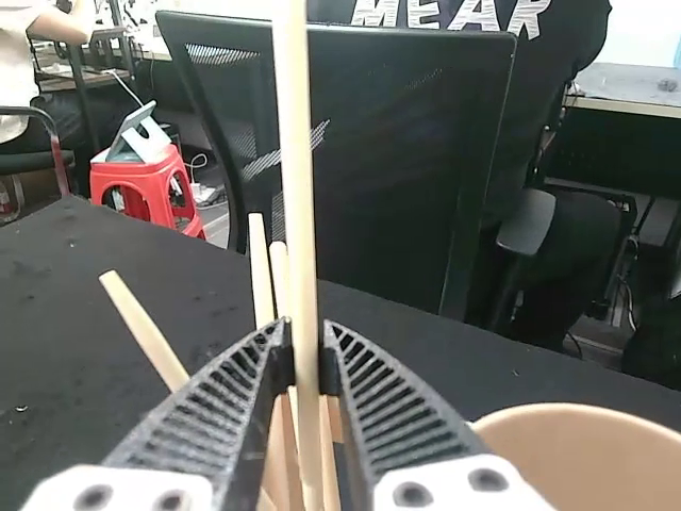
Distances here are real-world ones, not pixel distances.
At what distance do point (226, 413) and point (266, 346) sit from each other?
2.4cm

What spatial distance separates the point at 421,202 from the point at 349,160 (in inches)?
4.26

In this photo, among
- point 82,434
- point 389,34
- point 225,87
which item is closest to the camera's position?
point 82,434

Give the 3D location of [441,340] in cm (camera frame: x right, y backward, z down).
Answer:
(8.2, -37.0, 7.0)

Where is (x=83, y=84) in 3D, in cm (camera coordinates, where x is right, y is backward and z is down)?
(-87.3, -168.8, -57.1)

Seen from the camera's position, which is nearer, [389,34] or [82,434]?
[82,434]

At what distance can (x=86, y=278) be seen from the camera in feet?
1.459

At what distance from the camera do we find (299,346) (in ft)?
0.408

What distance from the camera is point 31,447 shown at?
0.300 meters

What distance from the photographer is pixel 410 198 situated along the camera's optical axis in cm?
62.5

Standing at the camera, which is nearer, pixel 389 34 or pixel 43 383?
pixel 43 383

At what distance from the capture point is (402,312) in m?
0.396

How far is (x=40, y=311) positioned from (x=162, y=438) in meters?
0.387

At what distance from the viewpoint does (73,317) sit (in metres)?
0.399

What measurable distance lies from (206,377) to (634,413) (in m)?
0.316

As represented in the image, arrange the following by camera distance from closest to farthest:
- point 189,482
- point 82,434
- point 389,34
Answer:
point 189,482
point 82,434
point 389,34

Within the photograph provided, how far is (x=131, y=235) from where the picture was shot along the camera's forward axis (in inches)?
19.93

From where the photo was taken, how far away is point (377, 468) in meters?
0.082

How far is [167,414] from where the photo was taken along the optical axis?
0.092 meters

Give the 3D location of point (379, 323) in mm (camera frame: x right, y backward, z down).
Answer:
(36, -386, 59)

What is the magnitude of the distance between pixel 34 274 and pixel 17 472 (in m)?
0.219

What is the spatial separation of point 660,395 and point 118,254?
466mm

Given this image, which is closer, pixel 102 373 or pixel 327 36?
pixel 102 373
